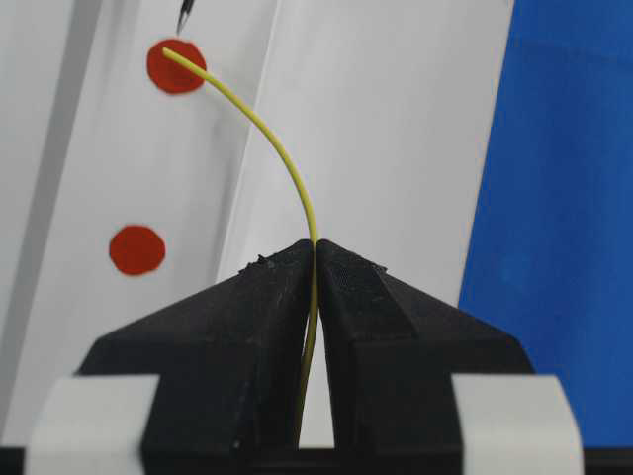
<question>What depth would a depth sensor at the camera report for the surface at (183, 137)?
1. 19.8 cm 2. 13.3 cm 3. 9.0 cm</question>
<answer>1. 19.8 cm</answer>
<question>Camera distance of the surface at (129, 447)?
1. 6.1 cm 2. 12.6 cm</question>
<answer>1. 6.1 cm</answer>
<question>Tell me how far into the scene the surface at (21, 395) sits, measured from the camera.
1. 27.4 cm 2. 38.6 cm 3. 19.4 cm 4. 13.7 cm</question>
<answer>3. 19.4 cm</answer>
